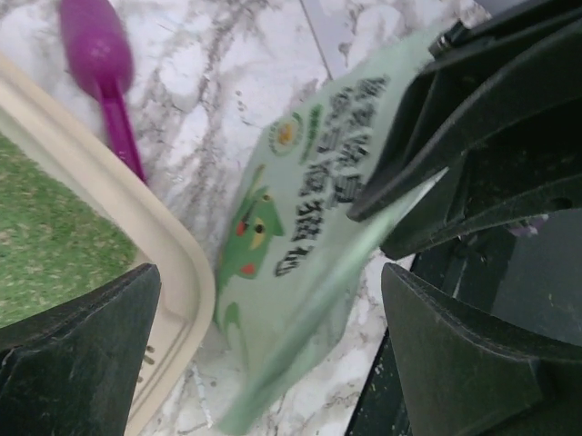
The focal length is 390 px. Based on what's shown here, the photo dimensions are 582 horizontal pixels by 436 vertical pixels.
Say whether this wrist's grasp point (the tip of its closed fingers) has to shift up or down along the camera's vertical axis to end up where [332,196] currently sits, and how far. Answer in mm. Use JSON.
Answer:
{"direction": "up", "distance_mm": 33}

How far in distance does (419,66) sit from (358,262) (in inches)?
4.13

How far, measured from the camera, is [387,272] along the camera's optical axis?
142 mm

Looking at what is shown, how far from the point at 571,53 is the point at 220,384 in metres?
0.357

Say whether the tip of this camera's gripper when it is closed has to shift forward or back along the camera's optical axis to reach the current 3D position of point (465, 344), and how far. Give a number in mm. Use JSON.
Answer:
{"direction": "back", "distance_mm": 68}

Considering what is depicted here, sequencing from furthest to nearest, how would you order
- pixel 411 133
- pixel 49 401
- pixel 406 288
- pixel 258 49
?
pixel 258 49 > pixel 411 133 > pixel 406 288 > pixel 49 401

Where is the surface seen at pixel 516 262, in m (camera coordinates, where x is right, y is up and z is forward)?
(0.300, -0.060, 0.523)

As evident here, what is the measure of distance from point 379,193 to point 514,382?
12.4 centimetres

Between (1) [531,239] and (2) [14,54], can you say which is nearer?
(2) [14,54]

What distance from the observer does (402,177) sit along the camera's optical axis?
0.172 m

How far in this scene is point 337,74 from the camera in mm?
487

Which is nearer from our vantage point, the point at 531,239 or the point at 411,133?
the point at 411,133

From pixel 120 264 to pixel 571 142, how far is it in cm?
34.1

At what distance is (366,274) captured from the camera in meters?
0.445

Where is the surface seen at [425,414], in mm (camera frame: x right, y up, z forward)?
(36, -52, 104)

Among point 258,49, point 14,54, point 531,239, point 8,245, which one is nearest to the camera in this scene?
point 8,245

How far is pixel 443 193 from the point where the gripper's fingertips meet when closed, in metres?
0.093

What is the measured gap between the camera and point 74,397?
0.088 metres

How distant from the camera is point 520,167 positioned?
0.160 meters

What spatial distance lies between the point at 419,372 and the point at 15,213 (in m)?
0.349

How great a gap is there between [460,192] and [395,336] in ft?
0.263

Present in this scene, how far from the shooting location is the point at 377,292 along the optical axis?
0.445 m

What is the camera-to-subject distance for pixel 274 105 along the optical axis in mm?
447

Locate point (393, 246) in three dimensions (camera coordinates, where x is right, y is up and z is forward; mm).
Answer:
(51, -14, 198)

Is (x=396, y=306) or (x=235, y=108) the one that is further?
(x=235, y=108)

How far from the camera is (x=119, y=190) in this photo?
0.265 meters

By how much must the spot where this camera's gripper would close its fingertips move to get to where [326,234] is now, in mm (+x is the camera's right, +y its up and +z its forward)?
(27, 11, 68)
